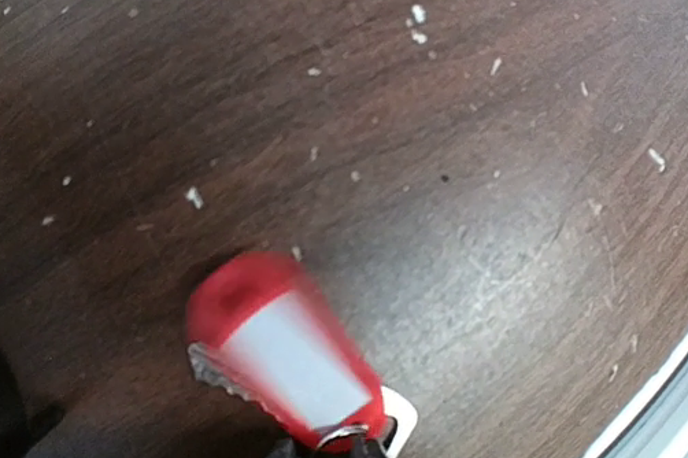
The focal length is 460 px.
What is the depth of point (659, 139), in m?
0.12
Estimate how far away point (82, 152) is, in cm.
9.3
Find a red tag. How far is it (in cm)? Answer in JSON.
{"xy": [266, 331], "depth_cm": 8.7}
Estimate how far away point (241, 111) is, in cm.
9.9
